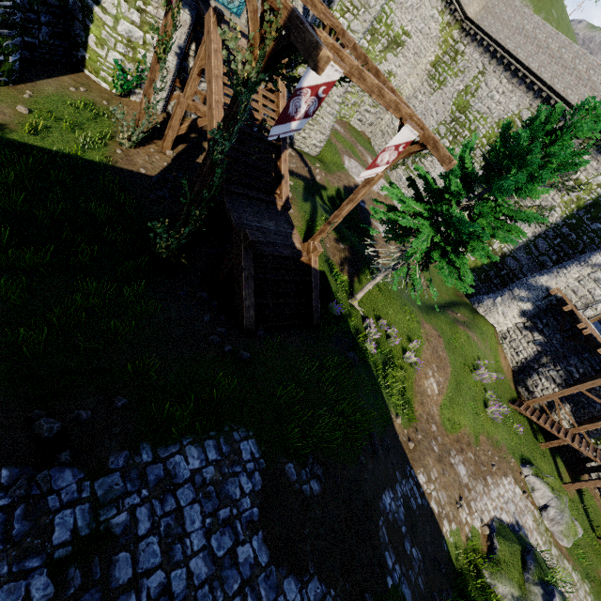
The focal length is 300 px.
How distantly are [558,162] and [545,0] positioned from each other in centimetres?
7911

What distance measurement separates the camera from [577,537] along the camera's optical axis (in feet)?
51.2

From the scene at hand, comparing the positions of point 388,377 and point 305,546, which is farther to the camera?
point 388,377

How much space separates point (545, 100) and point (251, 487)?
34773 mm

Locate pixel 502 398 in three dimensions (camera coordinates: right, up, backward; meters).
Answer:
(14.21, -6.89, -21.09)

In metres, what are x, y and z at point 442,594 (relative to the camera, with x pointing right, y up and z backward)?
(4.16, -8.61, -8.79)

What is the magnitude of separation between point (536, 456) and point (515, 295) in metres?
11.3

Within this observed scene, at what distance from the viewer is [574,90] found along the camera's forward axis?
23.1 metres

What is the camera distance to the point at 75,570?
3521mm

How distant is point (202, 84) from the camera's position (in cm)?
1483

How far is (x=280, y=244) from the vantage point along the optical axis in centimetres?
1085

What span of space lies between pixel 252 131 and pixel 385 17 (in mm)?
25232

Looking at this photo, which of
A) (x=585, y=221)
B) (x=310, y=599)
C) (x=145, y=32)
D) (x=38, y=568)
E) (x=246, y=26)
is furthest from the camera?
(x=585, y=221)

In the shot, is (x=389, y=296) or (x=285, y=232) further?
(x=389, y=296)

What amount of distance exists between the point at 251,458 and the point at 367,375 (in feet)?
21.9

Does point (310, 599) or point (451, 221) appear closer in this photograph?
point (310, 599)

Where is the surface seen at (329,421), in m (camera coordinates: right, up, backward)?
(0.74, -3.14, -7.81)

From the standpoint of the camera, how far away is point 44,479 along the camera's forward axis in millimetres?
3852

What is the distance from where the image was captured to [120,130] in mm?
11578

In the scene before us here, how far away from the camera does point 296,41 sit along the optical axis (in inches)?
208

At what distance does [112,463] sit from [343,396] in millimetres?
5694

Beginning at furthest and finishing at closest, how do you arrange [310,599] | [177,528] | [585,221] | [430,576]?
[585,221] → [430,576] → [310,599] → [177,528]

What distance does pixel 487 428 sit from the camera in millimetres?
17500
